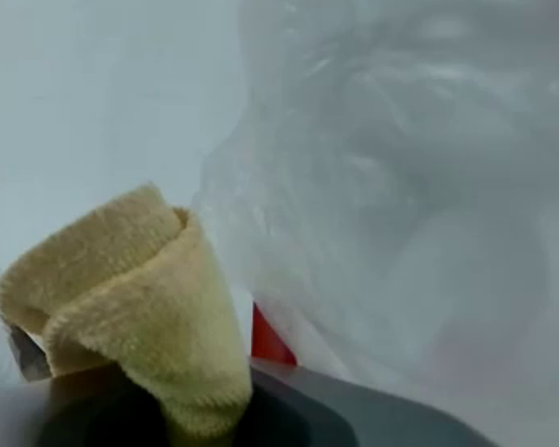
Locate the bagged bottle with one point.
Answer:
(459,151)

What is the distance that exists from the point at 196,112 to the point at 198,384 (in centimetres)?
26.5

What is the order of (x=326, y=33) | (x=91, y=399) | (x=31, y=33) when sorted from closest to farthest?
(x=91, y=399)
(x=326, y=33)
(x=31, y=33)

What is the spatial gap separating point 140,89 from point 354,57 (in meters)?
0.246

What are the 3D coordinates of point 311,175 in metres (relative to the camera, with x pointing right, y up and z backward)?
(0.033, 0.047, -0.250)

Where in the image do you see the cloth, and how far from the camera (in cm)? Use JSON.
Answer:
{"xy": [143, 297], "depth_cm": 5.5}

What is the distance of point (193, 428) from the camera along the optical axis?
0.206ft

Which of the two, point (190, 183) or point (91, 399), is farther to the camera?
point (190, 183)

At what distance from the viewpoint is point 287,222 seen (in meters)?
0.271

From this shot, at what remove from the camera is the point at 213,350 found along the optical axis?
0.067 metres

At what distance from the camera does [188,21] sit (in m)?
0.225

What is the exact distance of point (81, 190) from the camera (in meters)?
0.320

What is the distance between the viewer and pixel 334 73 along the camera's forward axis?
0.219 m

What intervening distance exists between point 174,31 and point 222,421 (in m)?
0.349

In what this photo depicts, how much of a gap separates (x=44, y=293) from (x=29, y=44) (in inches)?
24.26

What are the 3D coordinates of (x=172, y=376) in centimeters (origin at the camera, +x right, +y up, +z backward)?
(-2.8, -4.4, -5.8)

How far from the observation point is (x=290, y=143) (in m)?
0.246

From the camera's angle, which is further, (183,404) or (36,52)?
(36,52)

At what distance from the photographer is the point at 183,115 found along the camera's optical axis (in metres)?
0.255
